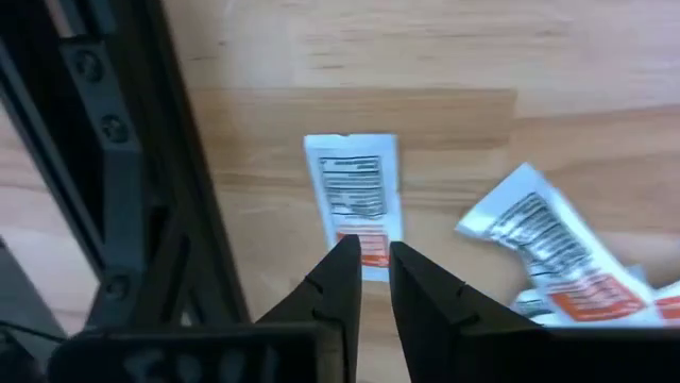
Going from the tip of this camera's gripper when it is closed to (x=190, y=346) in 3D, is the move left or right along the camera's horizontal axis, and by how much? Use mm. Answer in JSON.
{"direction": "left", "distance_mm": 26}

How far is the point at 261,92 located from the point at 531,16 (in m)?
0.092

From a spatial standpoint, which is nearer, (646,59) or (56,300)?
(646,59)

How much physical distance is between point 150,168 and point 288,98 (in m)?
0.057

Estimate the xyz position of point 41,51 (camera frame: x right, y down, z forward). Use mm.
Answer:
(-119, -57, 135)

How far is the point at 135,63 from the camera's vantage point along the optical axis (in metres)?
0.115

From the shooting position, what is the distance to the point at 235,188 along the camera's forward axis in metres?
0.159

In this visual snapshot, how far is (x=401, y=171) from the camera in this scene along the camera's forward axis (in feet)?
0.426

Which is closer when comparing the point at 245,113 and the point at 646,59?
the point at 646,59

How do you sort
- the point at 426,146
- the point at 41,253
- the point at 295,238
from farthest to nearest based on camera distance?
the point at 41,253
the point at 295,238
the point at 426,146

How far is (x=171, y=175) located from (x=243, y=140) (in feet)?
0.103

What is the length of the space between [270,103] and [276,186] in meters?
0.037

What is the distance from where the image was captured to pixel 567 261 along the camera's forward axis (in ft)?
0.387

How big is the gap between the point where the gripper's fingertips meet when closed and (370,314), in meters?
0.074

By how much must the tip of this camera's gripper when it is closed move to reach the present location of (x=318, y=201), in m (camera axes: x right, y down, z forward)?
(-0.021, -0.017, 0.038)

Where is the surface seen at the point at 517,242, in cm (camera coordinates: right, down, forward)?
(6.2, 1.6, 12.1)

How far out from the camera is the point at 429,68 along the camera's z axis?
11.1cm

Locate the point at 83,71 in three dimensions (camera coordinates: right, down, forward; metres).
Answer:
(-0.084, -0.040, 0.110)

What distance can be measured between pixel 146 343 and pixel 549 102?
116 mm

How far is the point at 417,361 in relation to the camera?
0.252 ft

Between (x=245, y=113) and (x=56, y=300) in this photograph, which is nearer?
(x=245, y=113)

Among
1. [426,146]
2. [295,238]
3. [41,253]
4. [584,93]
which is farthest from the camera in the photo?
[41,253]

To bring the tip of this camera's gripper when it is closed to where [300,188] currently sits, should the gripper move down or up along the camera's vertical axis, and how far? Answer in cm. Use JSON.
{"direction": "up", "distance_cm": 2.2}

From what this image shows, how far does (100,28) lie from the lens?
0.109m

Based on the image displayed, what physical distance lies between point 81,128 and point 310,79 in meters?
0.105

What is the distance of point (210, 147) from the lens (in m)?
0.151

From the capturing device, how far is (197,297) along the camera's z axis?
0.170 m
